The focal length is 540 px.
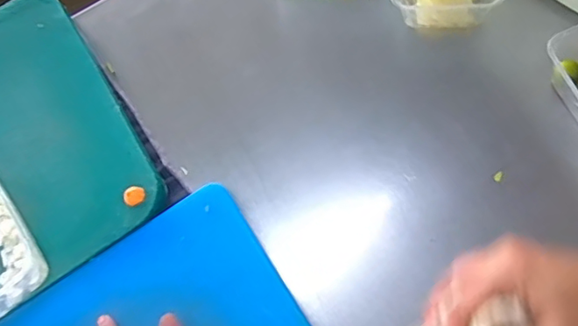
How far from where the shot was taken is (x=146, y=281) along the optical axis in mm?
510

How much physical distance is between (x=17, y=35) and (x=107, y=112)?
6.84 inches

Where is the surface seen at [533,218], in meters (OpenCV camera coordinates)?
(0.228, 0.051, 0.494)

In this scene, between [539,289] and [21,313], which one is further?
[21,313]

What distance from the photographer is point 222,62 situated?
0.619 metres

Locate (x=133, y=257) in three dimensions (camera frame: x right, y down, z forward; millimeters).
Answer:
(-140, 84, 519)

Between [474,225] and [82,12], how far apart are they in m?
0.524

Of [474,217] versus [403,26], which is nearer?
[474,217]

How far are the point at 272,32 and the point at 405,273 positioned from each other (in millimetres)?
306

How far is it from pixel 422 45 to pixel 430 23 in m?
0.026

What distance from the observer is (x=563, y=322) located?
0.301 metres

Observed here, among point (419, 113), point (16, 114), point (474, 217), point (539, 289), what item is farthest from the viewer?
point (16, 114)

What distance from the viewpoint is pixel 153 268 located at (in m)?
0.513

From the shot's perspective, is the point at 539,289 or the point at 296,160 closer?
the point at 539,289

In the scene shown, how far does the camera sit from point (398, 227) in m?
0.508

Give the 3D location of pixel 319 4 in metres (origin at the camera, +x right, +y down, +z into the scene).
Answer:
(0.036, -0.185, 0.615)

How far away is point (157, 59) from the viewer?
0.632 meters

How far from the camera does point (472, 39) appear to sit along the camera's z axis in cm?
57.1

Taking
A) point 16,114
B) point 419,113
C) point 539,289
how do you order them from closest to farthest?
point 539,289 → point 419,113 → point 16,114

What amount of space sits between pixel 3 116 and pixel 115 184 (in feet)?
0.578

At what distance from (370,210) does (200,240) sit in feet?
0.527

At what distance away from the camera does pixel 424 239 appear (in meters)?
0.498

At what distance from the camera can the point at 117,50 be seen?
643 mm
